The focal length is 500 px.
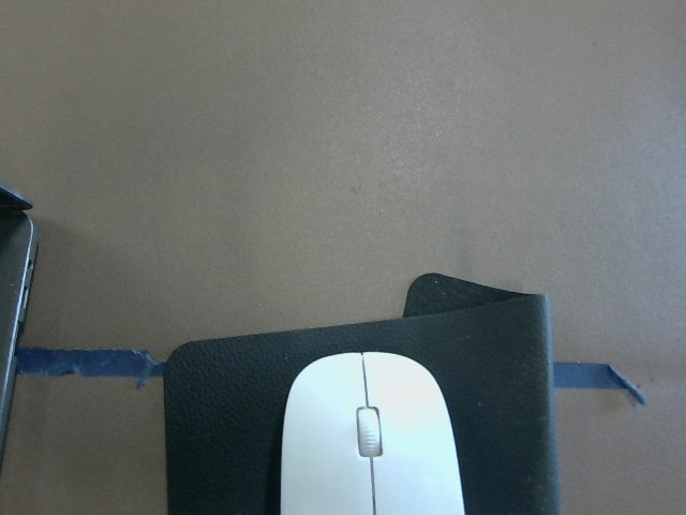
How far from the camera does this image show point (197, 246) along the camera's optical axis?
0.658ft

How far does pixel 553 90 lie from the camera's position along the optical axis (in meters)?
0.24

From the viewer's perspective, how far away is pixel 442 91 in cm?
23.4

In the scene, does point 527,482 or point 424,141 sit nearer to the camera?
point 527,482

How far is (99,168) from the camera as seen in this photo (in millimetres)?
206

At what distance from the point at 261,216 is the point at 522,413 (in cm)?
12.6

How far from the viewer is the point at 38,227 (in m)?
0.20

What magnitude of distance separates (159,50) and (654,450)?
0.877 ft

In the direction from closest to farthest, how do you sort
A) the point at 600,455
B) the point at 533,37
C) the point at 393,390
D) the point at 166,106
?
1. the point at 393,390
2. the point at 600,455
3. the point at 166,106
4. the point at 533,37

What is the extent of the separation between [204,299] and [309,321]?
0.04 m

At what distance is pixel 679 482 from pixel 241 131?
0.23 meters

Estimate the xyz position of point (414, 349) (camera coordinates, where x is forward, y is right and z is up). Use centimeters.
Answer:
(19.1, 2.7, -3.4)

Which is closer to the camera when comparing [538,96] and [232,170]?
[232,170]

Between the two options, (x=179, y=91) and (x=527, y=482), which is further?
(x=179, y=91)

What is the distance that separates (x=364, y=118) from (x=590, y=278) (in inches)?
4.73

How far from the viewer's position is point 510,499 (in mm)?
173

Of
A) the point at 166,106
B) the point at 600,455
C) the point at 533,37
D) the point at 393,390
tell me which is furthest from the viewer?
the point at 533,37

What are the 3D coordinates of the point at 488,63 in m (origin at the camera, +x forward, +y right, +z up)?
(0.241, 0.070, 0.095)

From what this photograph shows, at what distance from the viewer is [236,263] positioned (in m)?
0.20

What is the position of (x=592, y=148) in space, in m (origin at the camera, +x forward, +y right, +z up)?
(0.232, 0.116, 0.052)

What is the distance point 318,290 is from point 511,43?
15.8cm

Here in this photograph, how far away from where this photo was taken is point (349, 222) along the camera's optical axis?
0.21m

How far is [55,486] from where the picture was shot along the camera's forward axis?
0.559 ft
